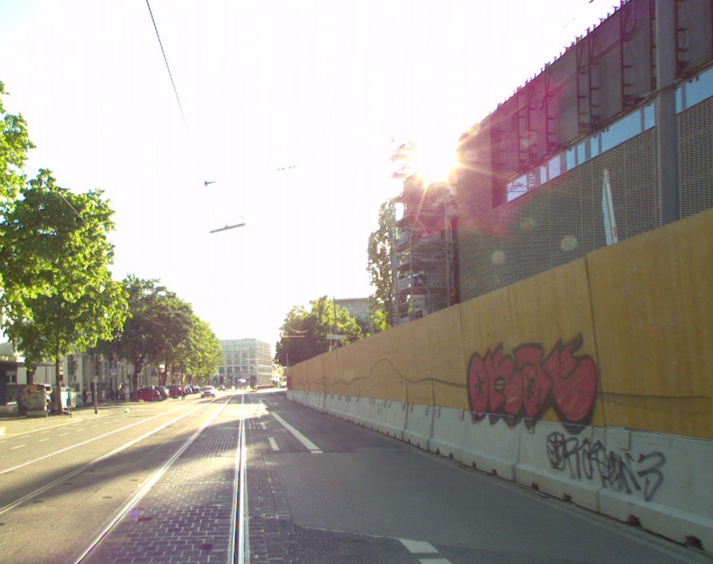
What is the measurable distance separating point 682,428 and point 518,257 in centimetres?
3405

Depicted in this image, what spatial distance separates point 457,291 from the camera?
46929mm

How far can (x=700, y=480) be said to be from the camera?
18.8 ft

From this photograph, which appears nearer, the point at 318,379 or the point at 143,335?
the point at 318,379

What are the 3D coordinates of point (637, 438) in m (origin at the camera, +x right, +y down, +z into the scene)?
(2.96, 1.71, 6.65)

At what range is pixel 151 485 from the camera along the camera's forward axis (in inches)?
308

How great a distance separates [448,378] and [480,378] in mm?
1609

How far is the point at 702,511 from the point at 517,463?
342 cm

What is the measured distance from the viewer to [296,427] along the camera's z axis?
1856 cm

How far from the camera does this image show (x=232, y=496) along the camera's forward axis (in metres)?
7.04

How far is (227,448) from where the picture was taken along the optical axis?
12535 millimetres

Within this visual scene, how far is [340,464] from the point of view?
10.3m

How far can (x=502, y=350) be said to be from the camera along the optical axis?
31.6 ft

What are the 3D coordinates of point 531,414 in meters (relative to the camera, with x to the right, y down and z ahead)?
(2.51, 1.96, 8.78)

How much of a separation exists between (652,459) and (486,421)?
403cm

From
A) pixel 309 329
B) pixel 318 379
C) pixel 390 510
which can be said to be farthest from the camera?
pixel 309 329

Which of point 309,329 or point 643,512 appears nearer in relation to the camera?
point 643,512

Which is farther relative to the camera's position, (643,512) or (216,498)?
(216,498)

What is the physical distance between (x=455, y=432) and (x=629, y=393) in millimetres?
5197

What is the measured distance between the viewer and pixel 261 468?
30.9 ft

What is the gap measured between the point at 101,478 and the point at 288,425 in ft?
36.9

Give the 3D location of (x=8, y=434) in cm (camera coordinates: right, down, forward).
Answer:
(-1247, 522, 1761)

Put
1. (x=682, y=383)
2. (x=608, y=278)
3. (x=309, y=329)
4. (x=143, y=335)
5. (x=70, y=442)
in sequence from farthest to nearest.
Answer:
(x=309, y=329) > (x=143, y=335) > (x=70, y=442) > (x=608, y=278) > (x=682, y=383)
